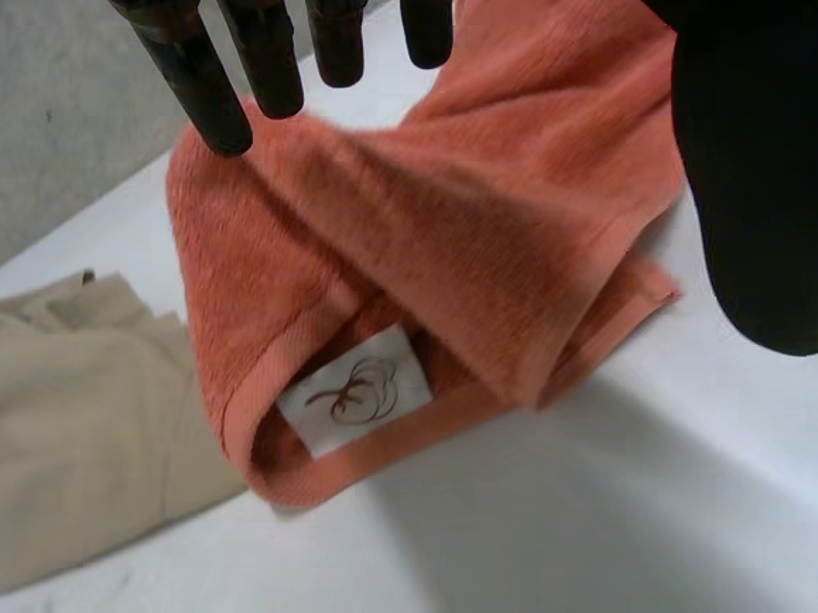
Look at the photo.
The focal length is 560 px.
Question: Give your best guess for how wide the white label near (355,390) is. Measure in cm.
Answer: Looks like 3.0 centimetres.

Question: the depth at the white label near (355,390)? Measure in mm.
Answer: 205 millimetres, roughly.

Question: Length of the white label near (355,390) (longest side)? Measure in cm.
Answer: Roughly 5.3 centimetres.

